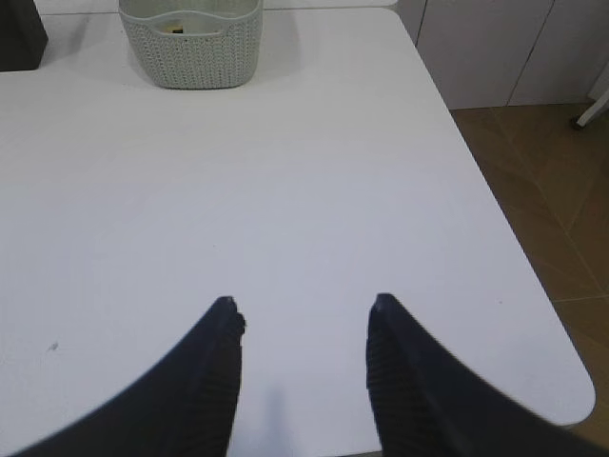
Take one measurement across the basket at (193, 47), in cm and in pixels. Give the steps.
Real size: about 14.0 cm
Edges: (129, 45), (259, 45)
Size in pixels = 259 - 129 = 130 px
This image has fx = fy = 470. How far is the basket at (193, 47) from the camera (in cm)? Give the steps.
Depth = focal length * real size / size in pixels = 470 * 14.0 / 130 = 50.6 cm
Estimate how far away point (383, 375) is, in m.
0.103
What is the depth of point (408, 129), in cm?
52.1
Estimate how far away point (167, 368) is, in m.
0.083
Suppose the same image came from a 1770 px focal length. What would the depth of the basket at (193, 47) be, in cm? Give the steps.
Depth = focal length * real size / size in pixels = 1770 * 14.0 / 130 = 190.6 cm
